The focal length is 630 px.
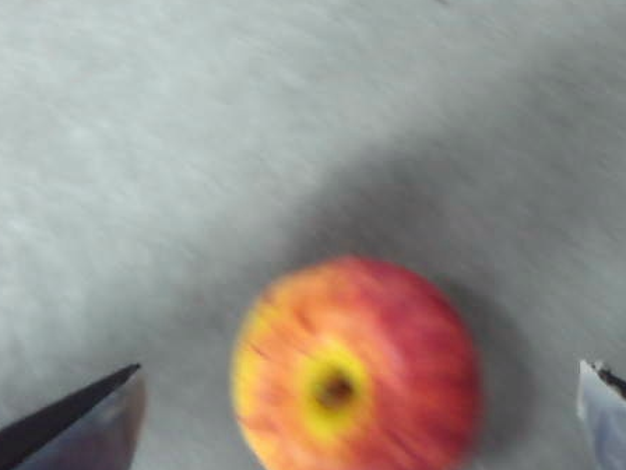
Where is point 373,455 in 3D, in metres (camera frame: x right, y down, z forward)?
(0.016, 0.057, 0.160)

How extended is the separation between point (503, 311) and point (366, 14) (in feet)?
0.45

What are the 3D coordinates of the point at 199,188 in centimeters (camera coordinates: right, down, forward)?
(-4.6, -1.9, 26.4)

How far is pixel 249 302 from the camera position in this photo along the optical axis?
24.4 cm

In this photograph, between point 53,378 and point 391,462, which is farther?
point 53,378

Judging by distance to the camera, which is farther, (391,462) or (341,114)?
(341,114)

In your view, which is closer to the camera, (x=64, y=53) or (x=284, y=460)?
(x=284, y=460)

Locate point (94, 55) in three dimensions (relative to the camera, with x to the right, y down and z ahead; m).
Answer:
(-0.098, -0.081, 0.299)

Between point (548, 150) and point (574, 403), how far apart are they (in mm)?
92

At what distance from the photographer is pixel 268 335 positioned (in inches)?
7.01

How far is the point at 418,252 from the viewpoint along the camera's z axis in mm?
231

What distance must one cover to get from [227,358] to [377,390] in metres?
0.09

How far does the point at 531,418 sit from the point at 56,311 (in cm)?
18.9

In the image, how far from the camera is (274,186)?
0.26 meters

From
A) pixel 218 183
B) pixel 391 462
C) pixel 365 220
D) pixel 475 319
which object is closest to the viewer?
pixel 391 462

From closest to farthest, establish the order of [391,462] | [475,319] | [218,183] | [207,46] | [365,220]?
[391,462] < [475,319] < [365,220] < [218,183] < [207,46]

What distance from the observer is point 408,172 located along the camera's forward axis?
0.24 m

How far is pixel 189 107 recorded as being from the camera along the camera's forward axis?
27.7 cm

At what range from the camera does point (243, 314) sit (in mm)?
243

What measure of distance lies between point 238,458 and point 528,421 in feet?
0.34

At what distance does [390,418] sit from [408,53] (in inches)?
6.16

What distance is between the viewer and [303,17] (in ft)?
0.90

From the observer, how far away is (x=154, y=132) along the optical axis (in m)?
0.28
